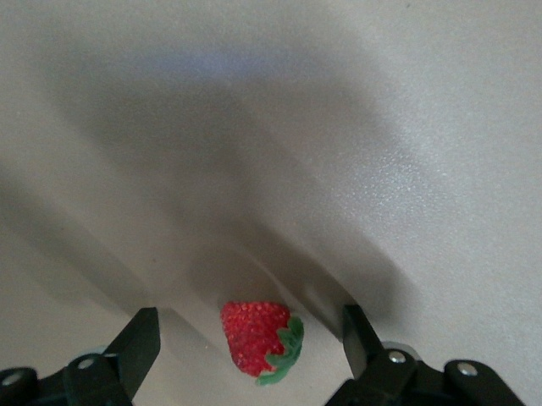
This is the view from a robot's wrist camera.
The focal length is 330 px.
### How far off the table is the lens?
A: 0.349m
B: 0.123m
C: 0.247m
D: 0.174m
B

